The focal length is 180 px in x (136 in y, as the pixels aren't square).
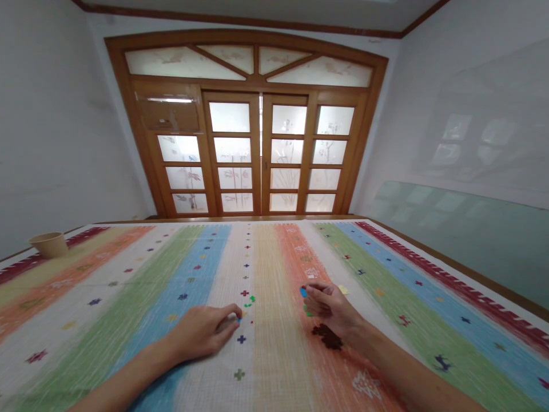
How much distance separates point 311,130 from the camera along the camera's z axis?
2.042 metres

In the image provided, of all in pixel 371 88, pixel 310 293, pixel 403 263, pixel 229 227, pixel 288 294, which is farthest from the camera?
pixel 371 88

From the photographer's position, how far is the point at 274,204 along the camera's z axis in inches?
100.08

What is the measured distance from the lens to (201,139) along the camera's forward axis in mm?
1980

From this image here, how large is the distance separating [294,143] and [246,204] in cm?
121.9

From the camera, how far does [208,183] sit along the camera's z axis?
7.455 feet

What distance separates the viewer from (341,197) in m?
2.569

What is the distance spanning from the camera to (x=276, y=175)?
2360 millimetres

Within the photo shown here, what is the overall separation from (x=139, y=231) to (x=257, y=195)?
1782mm

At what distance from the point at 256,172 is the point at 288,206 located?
789 millimetres

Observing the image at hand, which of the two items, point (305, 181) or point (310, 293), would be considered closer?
point (310, 293)

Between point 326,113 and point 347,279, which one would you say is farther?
point 326,113

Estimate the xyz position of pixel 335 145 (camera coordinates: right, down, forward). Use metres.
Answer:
(0.747, -0.968, 2.174)

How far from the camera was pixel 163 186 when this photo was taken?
7.078ft

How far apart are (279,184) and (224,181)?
72.4 cm

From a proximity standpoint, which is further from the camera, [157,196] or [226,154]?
[157,196]

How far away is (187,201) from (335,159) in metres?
2.102

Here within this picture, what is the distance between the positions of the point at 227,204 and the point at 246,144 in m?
1.060

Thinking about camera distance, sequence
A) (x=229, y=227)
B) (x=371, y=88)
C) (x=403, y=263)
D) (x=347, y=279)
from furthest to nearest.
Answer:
(x=371, y=88), (x=229, y=227), (x=403, y=263), (x=347, y=279)

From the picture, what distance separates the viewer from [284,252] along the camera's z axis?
25.27 inches

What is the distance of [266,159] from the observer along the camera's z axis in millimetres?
2171

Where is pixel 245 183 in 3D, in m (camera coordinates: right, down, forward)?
(-0.379, -0.390, 2.352)

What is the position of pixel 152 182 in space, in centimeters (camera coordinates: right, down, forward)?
(-148.5, -38.3, 215.6)
